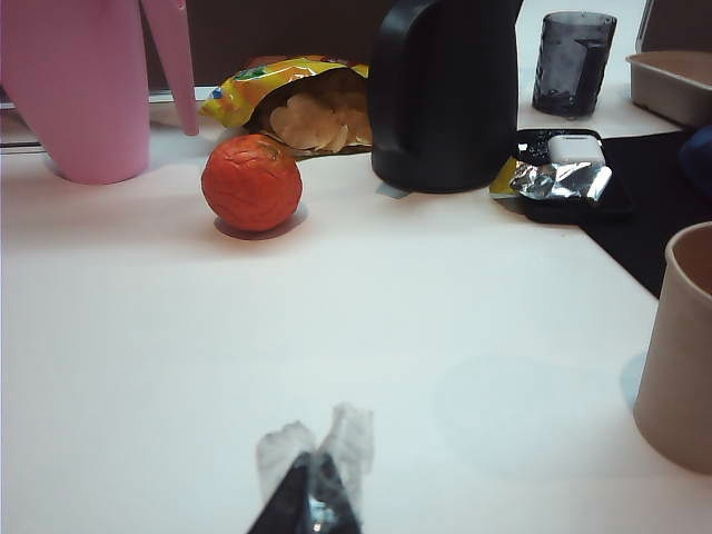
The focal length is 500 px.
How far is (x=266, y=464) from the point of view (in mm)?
233

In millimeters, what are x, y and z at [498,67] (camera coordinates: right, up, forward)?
(109, 158, 404)

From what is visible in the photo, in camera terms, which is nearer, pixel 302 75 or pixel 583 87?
pixel 302 75

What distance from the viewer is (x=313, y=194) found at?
0.450 m

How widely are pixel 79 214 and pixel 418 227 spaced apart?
0.285 metres

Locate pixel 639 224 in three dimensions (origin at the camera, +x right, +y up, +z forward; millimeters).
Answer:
(211, 31, 387)

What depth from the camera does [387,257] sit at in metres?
0.367

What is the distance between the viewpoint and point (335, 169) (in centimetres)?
49.1

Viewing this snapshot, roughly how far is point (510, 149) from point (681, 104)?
0.238m

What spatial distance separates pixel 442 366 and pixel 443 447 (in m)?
0.051

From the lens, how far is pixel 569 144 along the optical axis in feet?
1.429

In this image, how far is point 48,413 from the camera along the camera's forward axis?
260 mm

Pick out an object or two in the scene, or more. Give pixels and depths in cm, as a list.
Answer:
- beige cup (678, 346): 20.6 cm

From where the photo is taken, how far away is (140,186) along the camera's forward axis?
471 mm

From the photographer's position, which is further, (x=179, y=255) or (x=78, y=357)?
(x=179, y=255)

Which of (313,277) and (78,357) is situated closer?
(78,357)

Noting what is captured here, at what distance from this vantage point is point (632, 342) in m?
0.293

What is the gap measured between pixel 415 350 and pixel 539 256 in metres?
0.133
